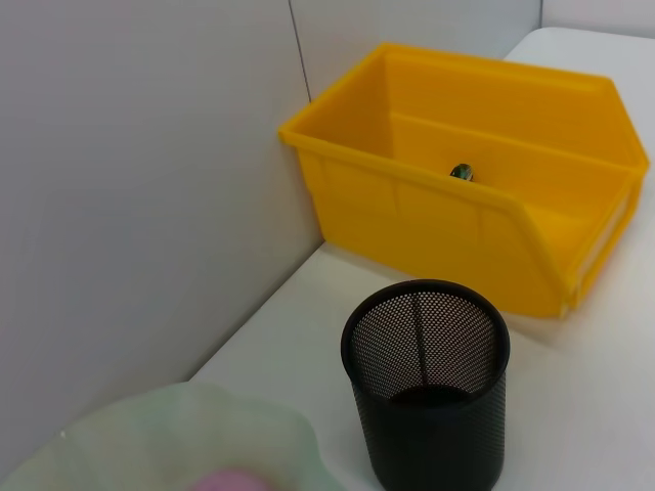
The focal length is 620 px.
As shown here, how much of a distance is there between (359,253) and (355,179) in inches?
3.52

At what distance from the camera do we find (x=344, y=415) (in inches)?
16.16

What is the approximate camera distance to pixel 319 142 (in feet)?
1.434

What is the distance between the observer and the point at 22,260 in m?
0.330

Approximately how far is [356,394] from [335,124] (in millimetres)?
251

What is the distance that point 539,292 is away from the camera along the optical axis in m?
0.402

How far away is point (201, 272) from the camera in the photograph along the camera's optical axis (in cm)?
43.5

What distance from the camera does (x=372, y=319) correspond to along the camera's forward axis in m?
0.347

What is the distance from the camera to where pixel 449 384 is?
0.398 metres

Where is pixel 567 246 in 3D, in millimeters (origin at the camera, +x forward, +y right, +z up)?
(481, 189, 2)

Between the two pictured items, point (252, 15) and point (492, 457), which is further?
point (252, 15)

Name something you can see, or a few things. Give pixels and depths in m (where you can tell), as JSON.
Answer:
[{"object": "yellow trash can", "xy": [471, 205], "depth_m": 0.384}, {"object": "peach", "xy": [230, 481]}, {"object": "pen holder", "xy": [425, 384], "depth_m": 0.402}]

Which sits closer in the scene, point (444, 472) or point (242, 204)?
point (444, 472)

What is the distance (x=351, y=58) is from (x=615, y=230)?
237 mm

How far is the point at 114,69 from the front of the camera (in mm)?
340

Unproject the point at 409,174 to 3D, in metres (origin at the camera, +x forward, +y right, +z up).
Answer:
(0.398, 0.057, 0.047)

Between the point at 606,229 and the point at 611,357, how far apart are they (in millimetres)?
84

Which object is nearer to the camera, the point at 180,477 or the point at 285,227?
the point at 180,477
